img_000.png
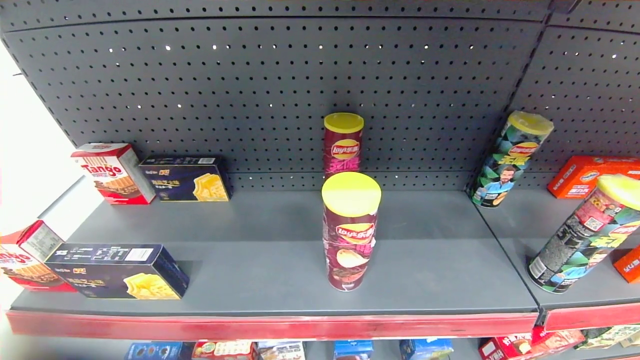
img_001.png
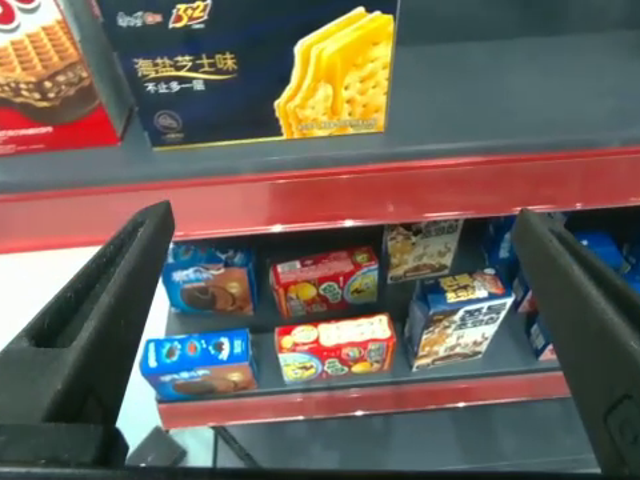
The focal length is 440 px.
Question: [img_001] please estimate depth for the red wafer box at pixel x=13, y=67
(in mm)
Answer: Approximately 260 mm.

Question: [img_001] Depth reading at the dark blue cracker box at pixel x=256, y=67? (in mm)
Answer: Approximately 260 mm.

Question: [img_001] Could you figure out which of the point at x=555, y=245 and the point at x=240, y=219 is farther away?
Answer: The point at x=240, y=219.

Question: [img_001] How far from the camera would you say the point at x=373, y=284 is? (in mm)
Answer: Approximately 663 mm.

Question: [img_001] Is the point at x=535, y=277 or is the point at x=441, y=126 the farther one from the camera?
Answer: The point at x=441, y=126.

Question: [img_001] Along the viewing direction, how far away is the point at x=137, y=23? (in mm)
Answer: Approximately 235 mm.

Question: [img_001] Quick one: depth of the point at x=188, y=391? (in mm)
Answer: Approximately 606 mm.

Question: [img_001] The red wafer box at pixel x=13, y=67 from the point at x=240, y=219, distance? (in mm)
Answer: Approximately 162 mm.

